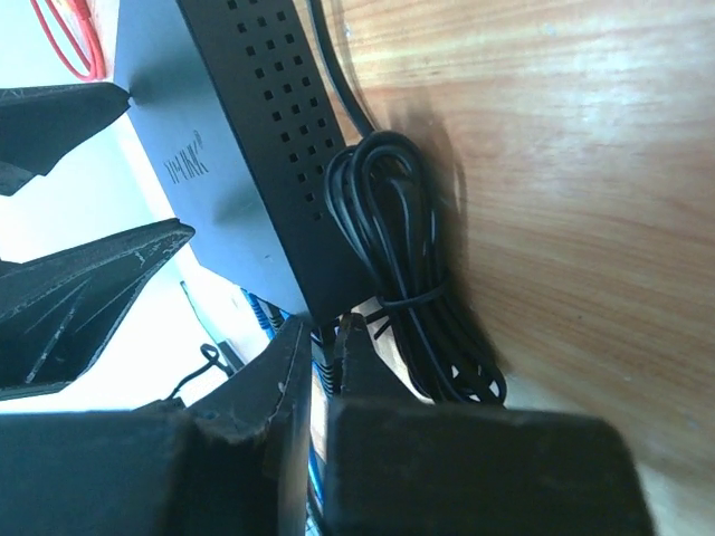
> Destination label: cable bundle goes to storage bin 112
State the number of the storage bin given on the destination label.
The cable bundle goes to storage bin 112.
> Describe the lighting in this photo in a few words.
Bright, with washed-out areas at left
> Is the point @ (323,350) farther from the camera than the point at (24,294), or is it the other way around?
the point at (24,294)
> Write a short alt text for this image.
Dark gripper fingers near a black metal box and a bundled black cable on a wooden surface.
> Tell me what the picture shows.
A close-up view shows a black perforated metal box beside a coiled black cable on a wood-grain surface, with dark gripper fingers in the foreground and blue and red cables nearby.
